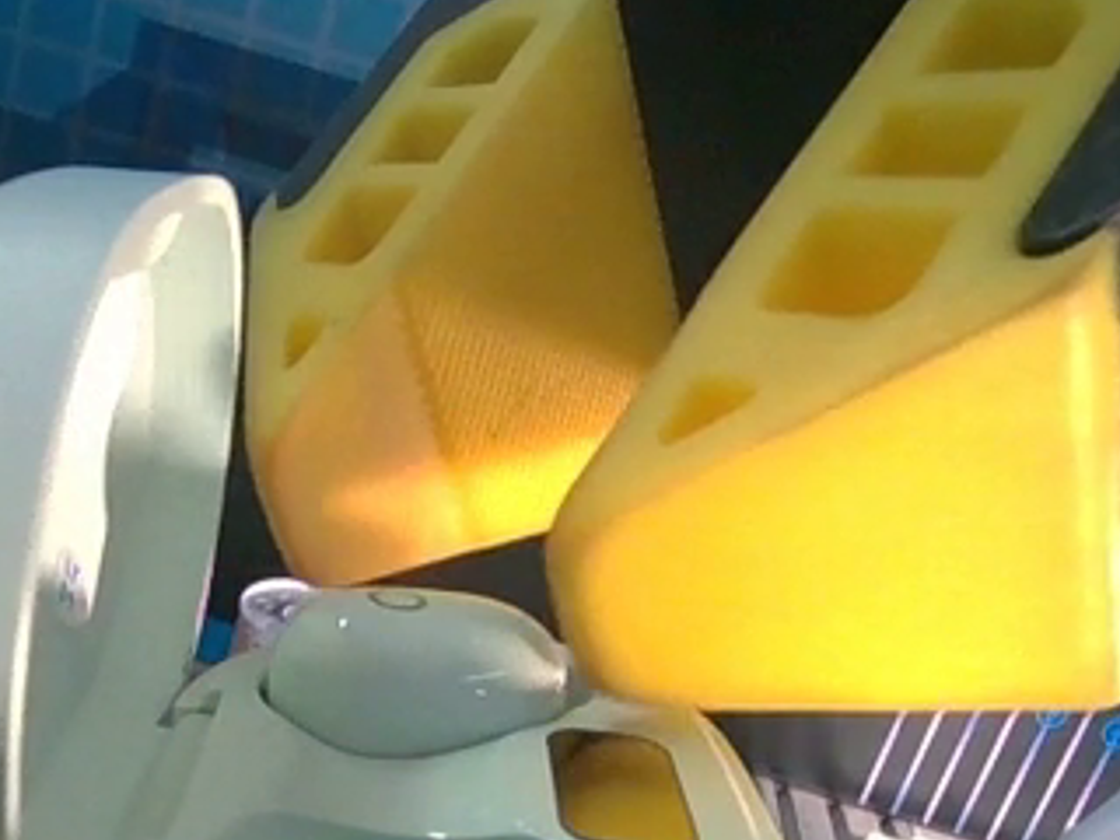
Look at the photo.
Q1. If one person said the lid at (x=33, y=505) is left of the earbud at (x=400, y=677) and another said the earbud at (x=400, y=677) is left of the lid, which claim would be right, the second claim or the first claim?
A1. the first claim

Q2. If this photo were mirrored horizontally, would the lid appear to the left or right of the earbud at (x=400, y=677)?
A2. right

